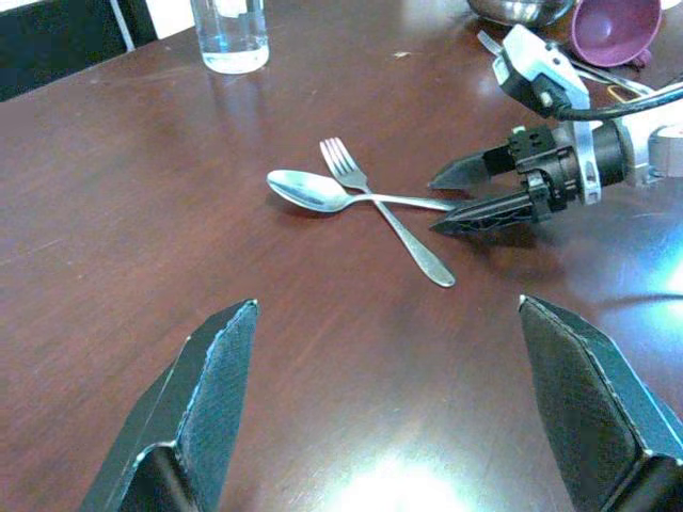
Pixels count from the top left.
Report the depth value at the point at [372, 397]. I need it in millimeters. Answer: 241 millimeters from the camera.
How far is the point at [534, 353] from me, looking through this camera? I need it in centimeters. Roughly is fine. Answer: Estimated at 10 centimeters.
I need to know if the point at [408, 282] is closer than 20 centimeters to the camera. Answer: no
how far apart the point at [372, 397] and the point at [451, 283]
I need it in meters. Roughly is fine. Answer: Looks like 0.10 meters.
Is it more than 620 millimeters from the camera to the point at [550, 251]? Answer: no
